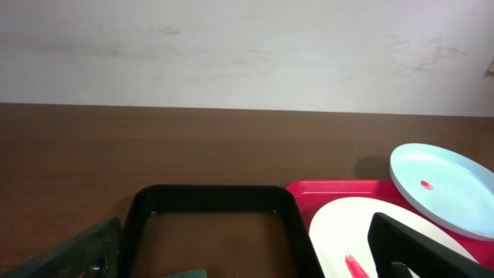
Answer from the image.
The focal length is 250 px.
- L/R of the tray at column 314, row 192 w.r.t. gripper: right
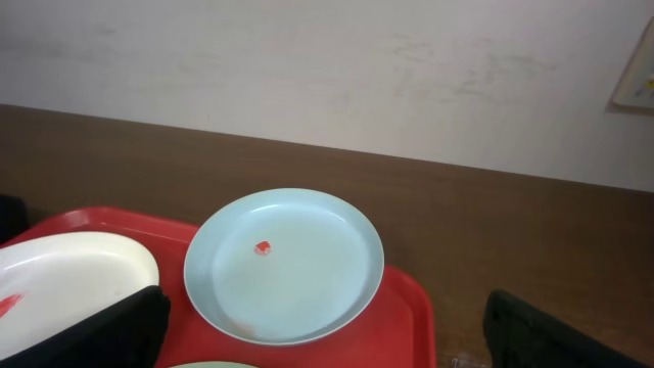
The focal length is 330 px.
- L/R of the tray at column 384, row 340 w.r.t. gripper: right
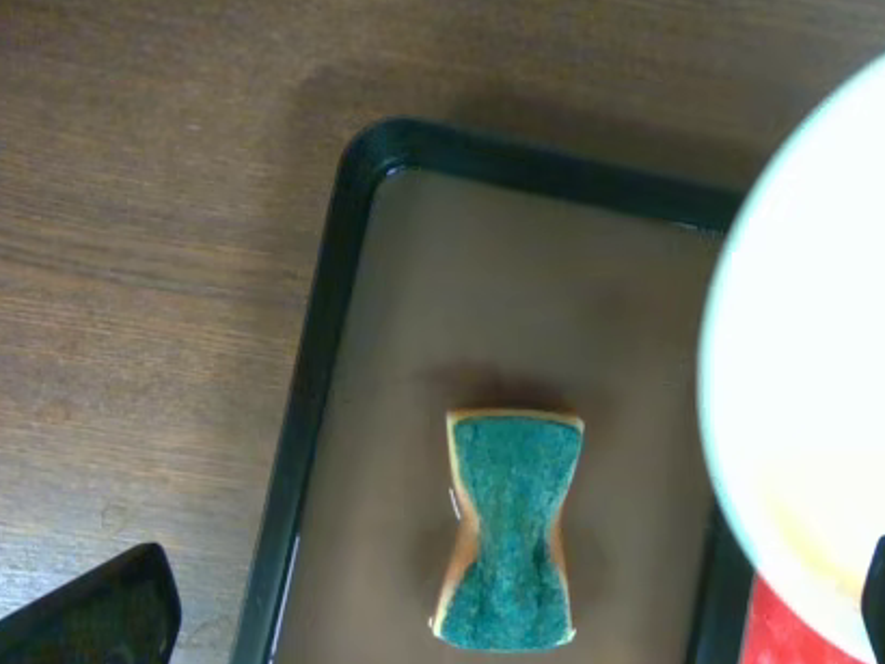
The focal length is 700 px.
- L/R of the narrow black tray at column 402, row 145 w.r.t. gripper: left
